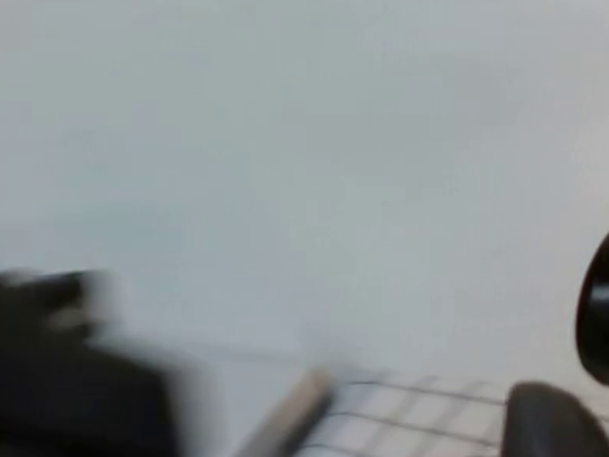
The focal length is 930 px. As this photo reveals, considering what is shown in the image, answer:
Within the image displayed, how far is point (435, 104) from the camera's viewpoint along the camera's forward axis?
0.667 metres

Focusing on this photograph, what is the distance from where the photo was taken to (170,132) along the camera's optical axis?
2.863 feet

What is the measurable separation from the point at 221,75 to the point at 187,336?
393mm

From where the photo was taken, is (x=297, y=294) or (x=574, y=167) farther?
(x=297, y=294)

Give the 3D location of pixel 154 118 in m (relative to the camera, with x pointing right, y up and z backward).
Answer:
(-0.142, 0.105, -0.877)

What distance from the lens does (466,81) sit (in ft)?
2.098

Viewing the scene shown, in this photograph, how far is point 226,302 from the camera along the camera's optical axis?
98.6 cm

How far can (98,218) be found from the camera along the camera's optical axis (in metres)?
1.050

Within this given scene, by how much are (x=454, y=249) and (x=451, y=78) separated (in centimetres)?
15.1

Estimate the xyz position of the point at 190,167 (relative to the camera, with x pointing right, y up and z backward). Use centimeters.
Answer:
(-10.9, 5.9, -88.6)

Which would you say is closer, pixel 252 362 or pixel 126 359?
pixel 126 359

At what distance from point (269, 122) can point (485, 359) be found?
0.869 ft

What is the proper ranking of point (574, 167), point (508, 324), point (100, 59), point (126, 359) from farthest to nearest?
1. point (100, 59)
2. point (508, 324)
3. point (574, 167)
4. point (126, 359)

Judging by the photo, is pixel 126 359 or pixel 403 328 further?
pixel 403 328

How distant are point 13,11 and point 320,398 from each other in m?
0.493

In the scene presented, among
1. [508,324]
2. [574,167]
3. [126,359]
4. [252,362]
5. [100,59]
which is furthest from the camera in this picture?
[252,362]

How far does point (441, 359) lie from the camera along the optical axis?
817 mm

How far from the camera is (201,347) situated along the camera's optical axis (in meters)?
1.068

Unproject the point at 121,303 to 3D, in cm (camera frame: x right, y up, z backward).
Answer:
(-22.2, -9.2, -112.3)

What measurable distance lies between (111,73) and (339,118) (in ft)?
0.874

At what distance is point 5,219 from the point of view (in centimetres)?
120.7

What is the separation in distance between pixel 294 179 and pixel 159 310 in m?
0.346

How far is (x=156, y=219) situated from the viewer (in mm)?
974
